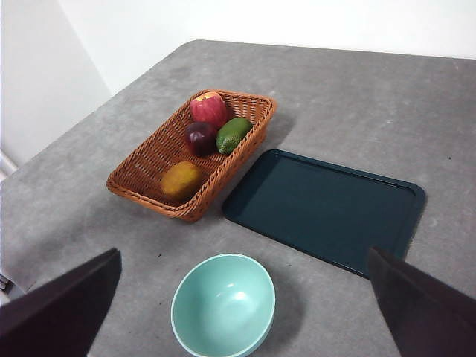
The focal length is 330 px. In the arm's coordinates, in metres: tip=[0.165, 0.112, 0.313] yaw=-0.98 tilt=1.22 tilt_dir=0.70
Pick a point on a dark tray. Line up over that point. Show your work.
Dark tray: at (325, 209)
Going straight down, the gripper lands: below the image
Offset right in the image ≈ 0.046 m
Offset up in the image ≈ 0.263 m
Image right, in the arm's axes = (cos(yaw), sin(yaw)) = (cos(-0.98), sin(-0.98)) = (0.557, -0.830)
Image up, in the arm's axes = (-sin(yaw), cos(yaw)) = (0.830, 0.557)
Move = offset right × image right + offset up × image up = 0.046 × (0.557, -0.830) + 0.263 × (0.830, 0.557) = (0.244, 0.108) m
Target = tip + move = (0.165, 0.112) + (0.244, 0.108) = (0.409, 0.220) m
Length of the move = √(0.244² + 0.108²) = 0.267 m
Lined up already (within 0.02 m)? 0.267 ≥ 0.02, so no
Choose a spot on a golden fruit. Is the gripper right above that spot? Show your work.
Golden fruit: at (182, 179)
Going straight down, the gripper lands: below the image
Offset right in the image ≈ -0.165 m
Offset up in the image ≈ 0.325 m
Image right, in the arm's axes = (cos(yaw), sin(yaw)) = (cos(-0.98), sin(-0.98)) = (0.557, -0.830)
Image up, in the arm's axes = (-sin(yaw), cos(yaw)) = (0.830, 0.557)
Move = offset right × image right + offset up × image up = -0.165 × (0.557, -0.830) + 0.325 × (0.830, 0.557) = (0.178, 0.318) m
Target = tip + move = (0.165, 0.112) + (0.178, 0.318) = (0.343, 0.430) m
Length of the move = √(0.178² + 0.318²) = 0.364 m
Lined up (within 0.02 m)? 0.364 ≥ 0.02, so no
